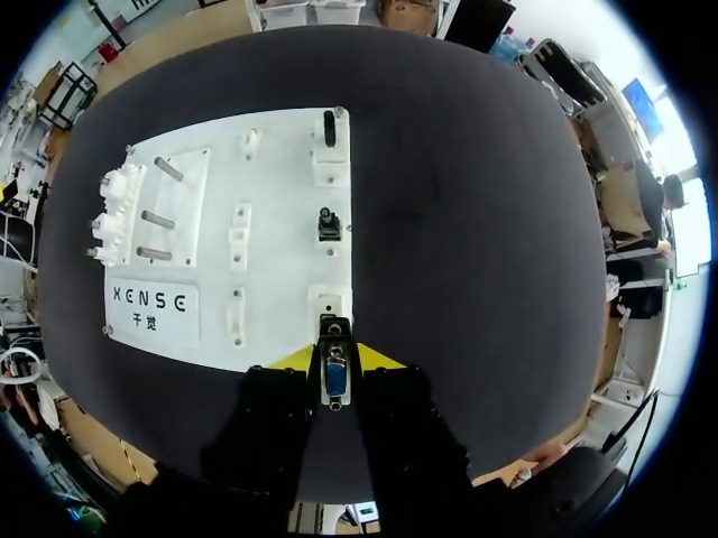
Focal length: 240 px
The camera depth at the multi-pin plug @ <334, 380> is 3.7 inches.
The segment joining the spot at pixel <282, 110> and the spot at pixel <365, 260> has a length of 7.0 inches.
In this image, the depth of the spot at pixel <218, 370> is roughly 7.2 inches.
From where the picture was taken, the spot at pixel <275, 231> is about 7.5 inches away.
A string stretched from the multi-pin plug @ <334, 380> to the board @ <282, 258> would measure 4.7 inches.
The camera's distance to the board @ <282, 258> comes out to 7.5 inches.
